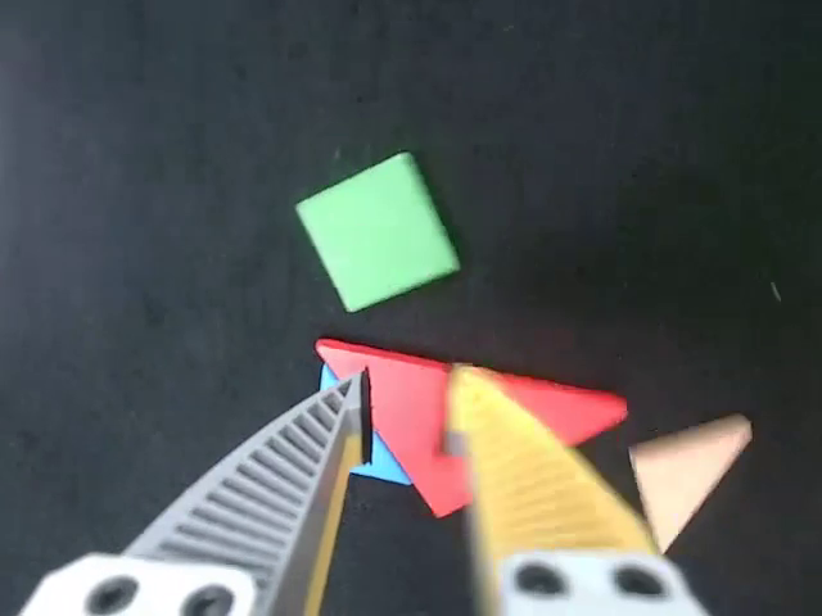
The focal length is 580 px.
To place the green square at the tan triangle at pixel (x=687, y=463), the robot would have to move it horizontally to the right in the image.
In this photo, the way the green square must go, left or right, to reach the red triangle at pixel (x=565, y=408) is right.
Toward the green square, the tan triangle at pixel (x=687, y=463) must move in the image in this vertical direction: up.
